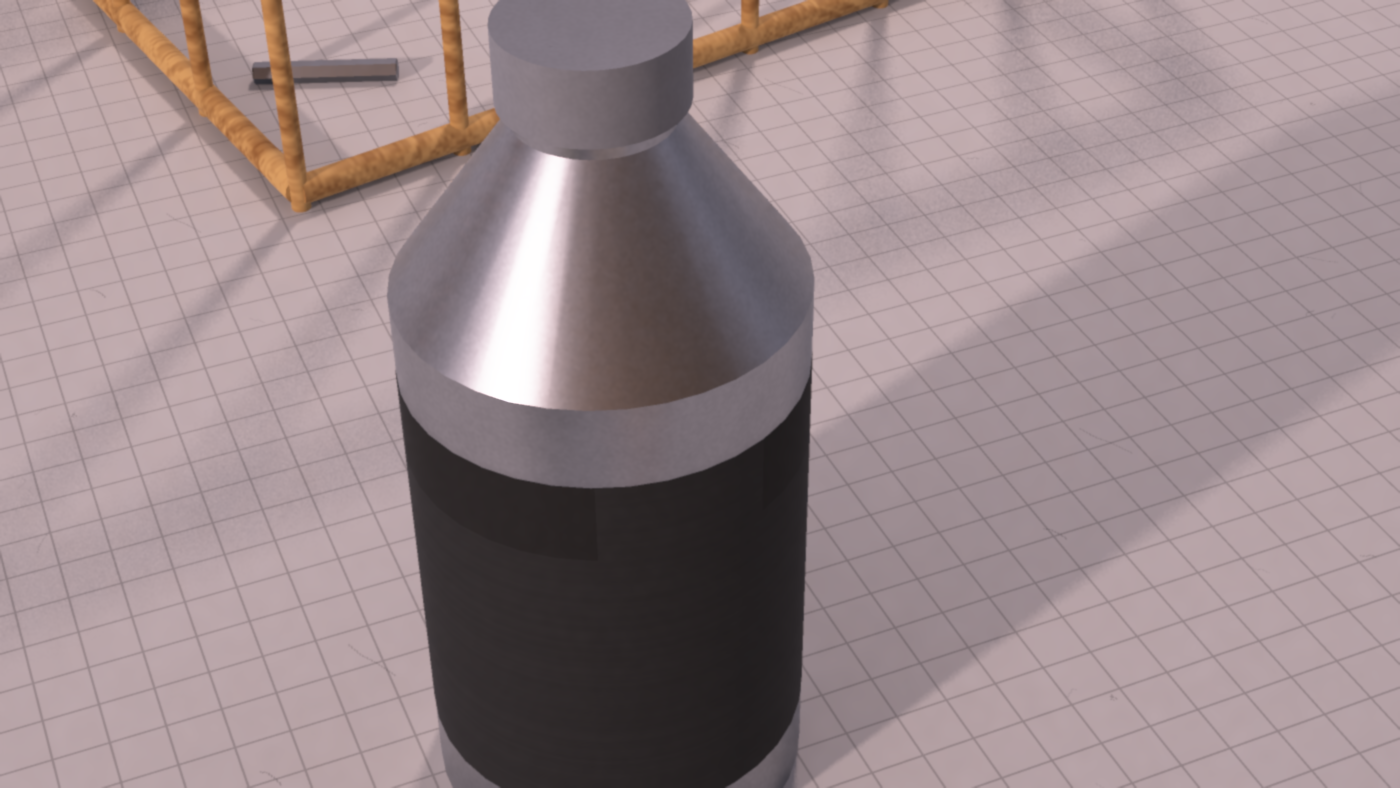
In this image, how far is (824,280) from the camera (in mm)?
520

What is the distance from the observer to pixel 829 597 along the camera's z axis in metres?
0.43

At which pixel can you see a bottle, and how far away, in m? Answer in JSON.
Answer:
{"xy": [607, 424], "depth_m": 0.315}

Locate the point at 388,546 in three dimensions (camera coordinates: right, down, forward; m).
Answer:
(-0.065, 0.032, 0.446)

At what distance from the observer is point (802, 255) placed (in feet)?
1.12

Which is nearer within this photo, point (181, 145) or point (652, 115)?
point (652, 115)

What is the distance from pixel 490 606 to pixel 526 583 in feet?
0.04

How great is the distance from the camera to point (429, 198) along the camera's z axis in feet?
1.80

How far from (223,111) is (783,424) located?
0.929 feet

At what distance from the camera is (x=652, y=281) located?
0.31 metres

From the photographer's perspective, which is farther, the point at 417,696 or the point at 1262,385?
the point at 1262,385

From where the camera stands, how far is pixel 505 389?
1.035 ft

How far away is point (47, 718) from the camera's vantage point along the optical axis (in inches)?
16.08

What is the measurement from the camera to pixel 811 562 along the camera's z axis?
441 millimetres

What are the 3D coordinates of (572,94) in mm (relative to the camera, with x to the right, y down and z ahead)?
(-18, -43, 302)

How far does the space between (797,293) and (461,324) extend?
0.05 m

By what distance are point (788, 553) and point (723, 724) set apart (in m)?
0.03

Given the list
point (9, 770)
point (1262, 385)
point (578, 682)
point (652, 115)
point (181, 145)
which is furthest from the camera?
point (181, 145)
